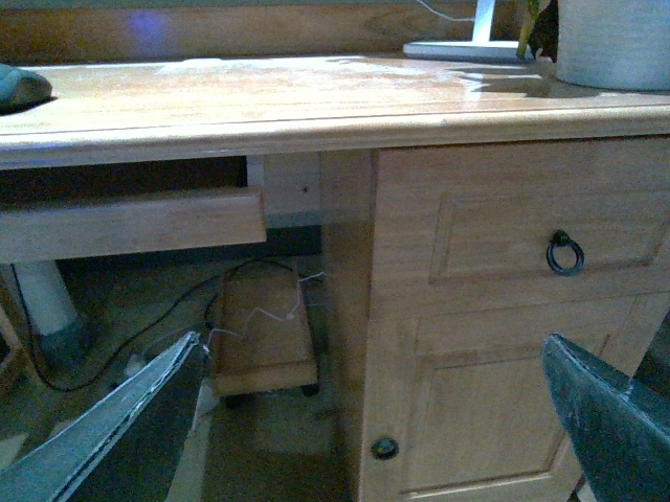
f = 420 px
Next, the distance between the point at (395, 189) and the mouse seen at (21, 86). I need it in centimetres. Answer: 36.0
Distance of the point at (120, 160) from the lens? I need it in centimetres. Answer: 32.2
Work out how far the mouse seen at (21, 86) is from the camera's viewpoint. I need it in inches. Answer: 15.2
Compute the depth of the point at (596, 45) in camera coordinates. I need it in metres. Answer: 0.450
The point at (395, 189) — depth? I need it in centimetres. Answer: 37.9
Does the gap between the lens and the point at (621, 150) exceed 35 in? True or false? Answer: False
